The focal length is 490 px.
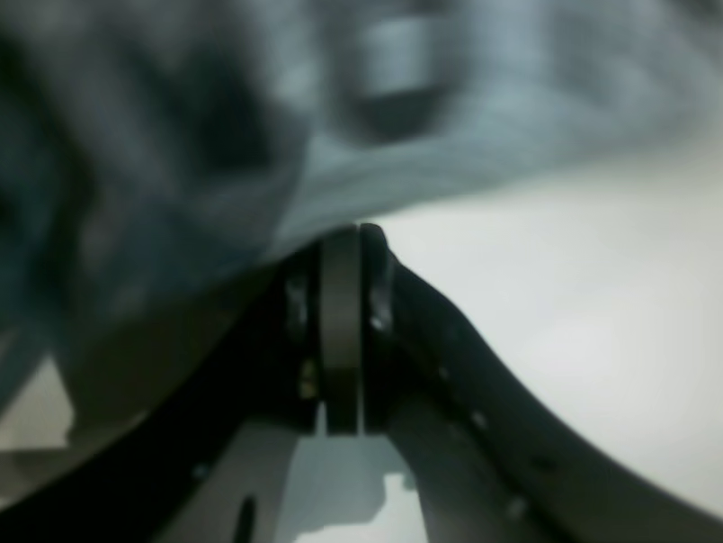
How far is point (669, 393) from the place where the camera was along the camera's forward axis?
0.483 ft

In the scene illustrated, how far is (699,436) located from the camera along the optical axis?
150 millimetres

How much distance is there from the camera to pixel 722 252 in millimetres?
144

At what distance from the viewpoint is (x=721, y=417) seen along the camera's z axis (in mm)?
150
